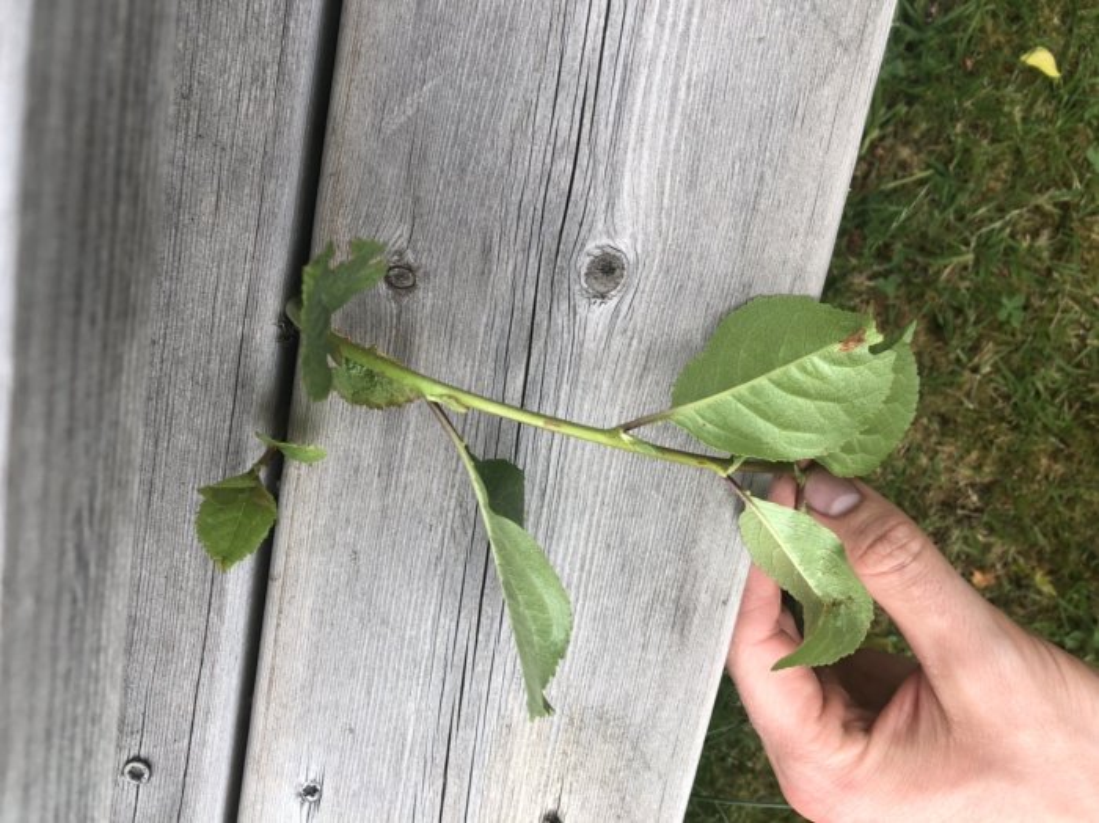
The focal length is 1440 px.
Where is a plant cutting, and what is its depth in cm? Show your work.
Pixel: (718, 398)
Edge pixels: (209, 486), (887, 454)
Apparent size = sqrt((887 - 209)**2 + (486 - 454)**2) = 679 px
Physical size ~ 18.5 cm
Distance = focal length * physical size / apparent size = 1440 * 18.5 / 679 = 39.2 cm
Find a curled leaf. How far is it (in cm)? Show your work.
Pixel: (522, 574)
Edge pixels: (446, 423), (550, 712)
Apparent size = sqrt((550 - 446)**2 + (712 - 423)**2) = 307 px
Physical size ~ 8.4 cm
Distance = focal length * physical size / apparent size = 1440 * 8.4 / 307 = 39.4 cm
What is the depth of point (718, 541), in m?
0.456
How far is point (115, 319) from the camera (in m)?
0.274
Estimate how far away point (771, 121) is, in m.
0.424
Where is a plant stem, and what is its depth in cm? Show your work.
Pixel: (544, 420)
Edge pixels: (336, 351), (788, 470)
Apparent size = sqrt((788 - 336)**2 + (470 - 351)**2) = 467 px
Physical size ~ 12.5 cm
Distance = focal length * physical size / apparent size = 1440 * 12.5 / 467 = 38.5 cm
